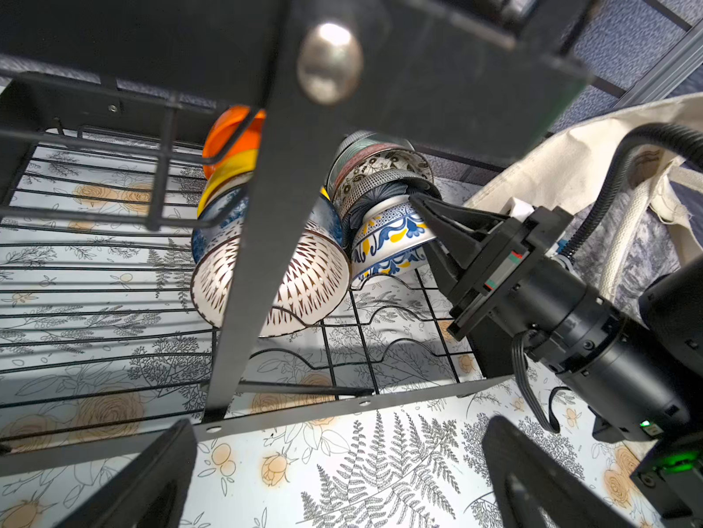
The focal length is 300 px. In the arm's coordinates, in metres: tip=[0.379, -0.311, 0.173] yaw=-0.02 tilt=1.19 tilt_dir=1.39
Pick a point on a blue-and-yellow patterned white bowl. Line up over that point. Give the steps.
Blue-and-yellow patterned white bowl: pixel (390, 243)
Where the gripper would land: (259, 480)
Offset right in the image ≈ 0.062 m
Offset up in the image ≈ 0.135 m
Image right, in the arm's axes = (cos(yaw), sin(yaw)) = (cos(-0.02), sin(-0.02)) = (1.000, -0.020)
Image up, in the arm's axes = (-sin(yaw), cos(yaw)) = (0.020, 1.000)
Move = offset right × image right + offset up × image up = 0.062 × (1.000, -0.020) + 0.135 × (0.020, 1.000) = (0.065, 0.134) m
Goal = tip + move = (0.379, -0.311) + (0.065, 0.134) = (0.444, -0.177) m
Length of the move = √(0.065² + 0.134²) = 0.149 m
Already lined up (within 0.02 m)? 0.149 ≥ 0.02, so no
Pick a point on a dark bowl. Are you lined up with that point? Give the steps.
Dark bowl: pixel (388, 195)
Where the gripper would land: (259, 480)
Offset right in the image ≈ 0.066 m
Offset up in the image ≈ 0.188 m
Image right, in the arm's axes = (cos(yaw), sin(yaw)) = (cos(-0.02), sin(-0.02)) = (1.000, -0.020)
Image up, in the arm's axes = (-sin(yaw), cos(yaw)) = (0.020, 1.000)
Move = offset right × image right + offset up × image up = 0.066 × (1.000, -0.020) + 0.188 × (0.020, 1.000) = (0.070, 0.187) m
Goal = tip + move = (0.379, -0.311) + (0.070, 0.187) = (0.449, -0.124) m
Length of the move = √(0.070² + 0.187²) = 0.200 m
Lined up (within 0.02 m)? 0.200 ≥ 0.02, so no
